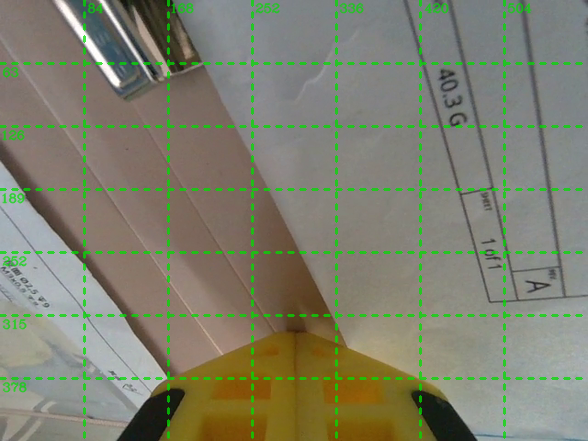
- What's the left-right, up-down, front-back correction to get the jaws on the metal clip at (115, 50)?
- Left: 1.2 inches / up: 2.8 inches / back: 0.2 inches.
